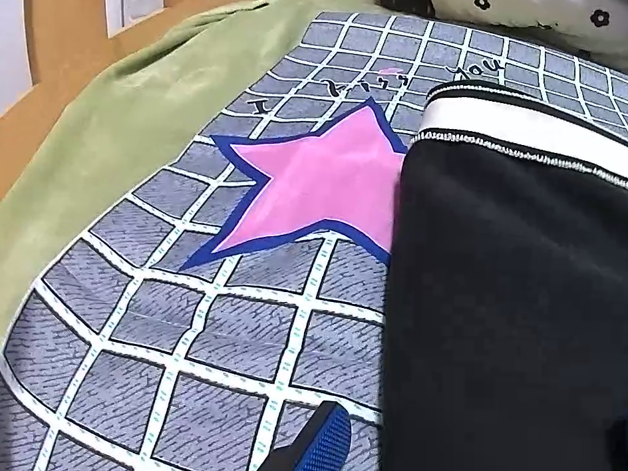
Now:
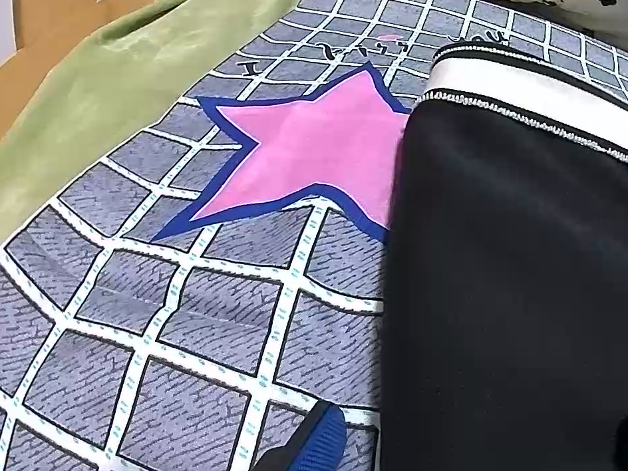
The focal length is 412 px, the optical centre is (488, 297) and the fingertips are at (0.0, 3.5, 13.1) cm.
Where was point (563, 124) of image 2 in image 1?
[552, 153]
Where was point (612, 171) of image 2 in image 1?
[601, 193]
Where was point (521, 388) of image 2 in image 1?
[510, 393]
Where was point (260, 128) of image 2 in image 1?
[272, 164]
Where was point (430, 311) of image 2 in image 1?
[431, 323]
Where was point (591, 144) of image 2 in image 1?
[580, 169]
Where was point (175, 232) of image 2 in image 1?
[199, 263]
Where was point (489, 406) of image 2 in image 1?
[482, 408]
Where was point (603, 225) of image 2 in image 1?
[592, 245]
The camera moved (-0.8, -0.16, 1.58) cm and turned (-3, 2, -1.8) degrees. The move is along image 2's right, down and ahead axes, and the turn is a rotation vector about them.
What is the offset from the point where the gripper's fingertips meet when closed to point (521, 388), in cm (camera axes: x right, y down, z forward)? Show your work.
Same point in image 1: (510, 393)
Lens distortion: small
Without the rotation = (510, 393) rotated by (3, -2, 1.8) degrees = (493, 371)
Parallax in x = 493 - 521 = -28 px
Pixels from centre = 493 - 488 = 5 px
Depth = (focal length * move right - pixels from centre * move ahead) / parallax = (412 * (-0.8) - 5 * 1.58) / (-28) = (-329.6 - 7.9) / (-28) = -337.5 / (-28) = 12.1 cm
Right of the camera = (x - centre x) * depth / focal length = (521 - 488) * 12.1 / 412 = 1.0 cm
Down from the camera = (y - centre y) * depth / focal length = (388 - 297) * 12.1 / 412 = 2.7 cm
Offset = (right, down, depth) - fingertips = (1.0, 2.7, 12.1) - (0.0, 3.5, 13.1) = (1.0, -0.8, -1.0) cm
Between the fingers? yes
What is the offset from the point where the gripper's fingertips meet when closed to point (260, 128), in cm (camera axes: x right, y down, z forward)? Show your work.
Same point in image 1: (272, 164)
Lens distortion: too large to triangulate
Estimated depth: about 17.5 cm
Right of the camera: about -11.7 cm
Down from the camera: about -8.8 cm
Offset = (right, down, depth) - fingertips = (-11.7, -8.8, 17.5) - (0.0, 3.5, 13.1) = (-11.7, -12.3, 4.4) cm
Between the fingers? no
